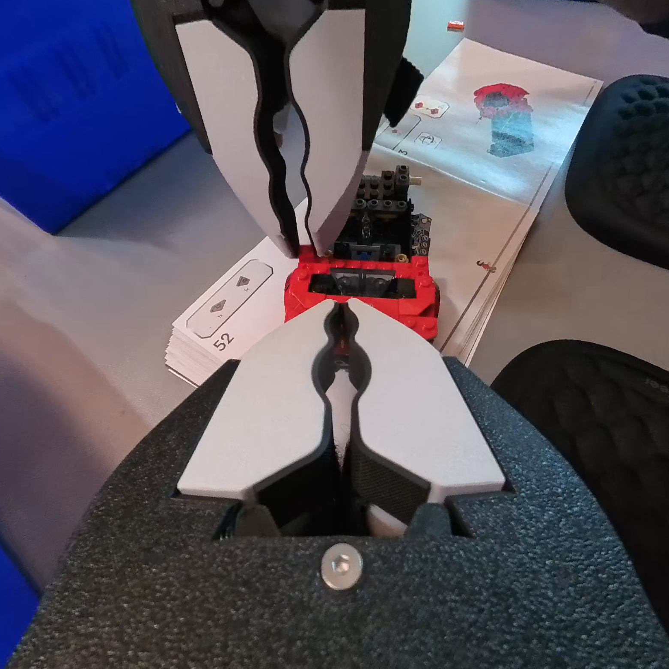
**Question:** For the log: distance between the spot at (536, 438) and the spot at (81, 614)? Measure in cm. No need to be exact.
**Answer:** The distance is about 8 centimetres.

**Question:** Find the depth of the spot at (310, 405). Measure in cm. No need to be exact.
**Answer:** Maybe 8 centimetres.

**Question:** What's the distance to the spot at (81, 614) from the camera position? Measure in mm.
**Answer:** It's about 51 millimetres away.

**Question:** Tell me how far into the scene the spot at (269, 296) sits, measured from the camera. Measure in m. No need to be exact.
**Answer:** I'd say 0.19 metres.

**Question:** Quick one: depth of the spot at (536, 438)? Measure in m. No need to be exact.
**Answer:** I'd say 0.07 metres.

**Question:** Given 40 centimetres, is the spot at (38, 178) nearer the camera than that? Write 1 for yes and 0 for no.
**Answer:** 1

